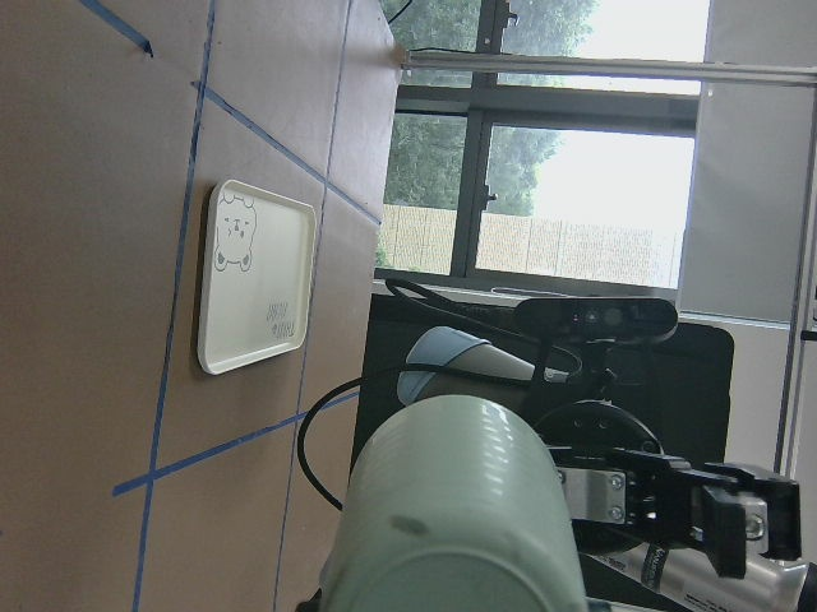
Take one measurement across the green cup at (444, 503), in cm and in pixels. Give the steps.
True span ≈ 5.5 cm
Edge pixels: (344, 503), (566, 503)
Span in the image = 566 - 344 = 222 px
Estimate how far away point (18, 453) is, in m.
0.427
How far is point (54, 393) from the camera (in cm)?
45.5
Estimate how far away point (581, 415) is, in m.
0.300
